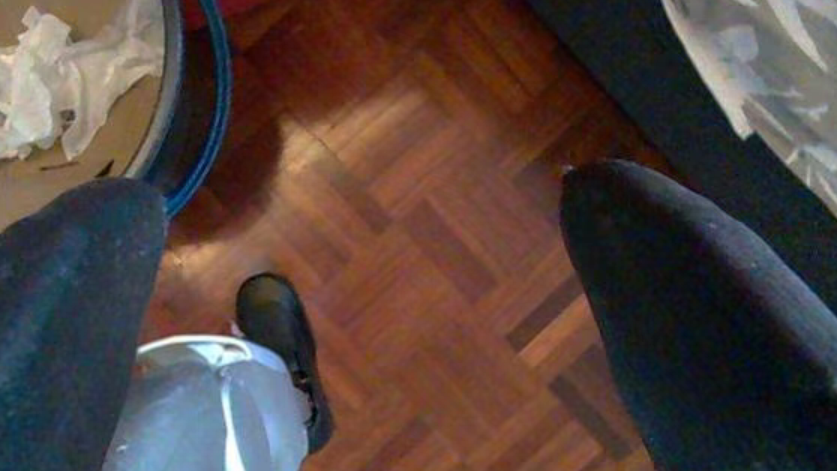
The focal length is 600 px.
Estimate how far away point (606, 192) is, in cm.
9.0
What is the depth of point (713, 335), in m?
0.066
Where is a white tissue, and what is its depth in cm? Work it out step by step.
Pixel: (54, 87)
Endpoints: (26, 13), (56, 139)
Apparent size = √((56 - 26)² + (139 - 13)²) = 130 px
Real size ≈ 10.7 cm
Depth = focal length · real size / apparent size = 600 · 10.7 / 130 = 49.4 cm
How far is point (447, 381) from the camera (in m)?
0.685
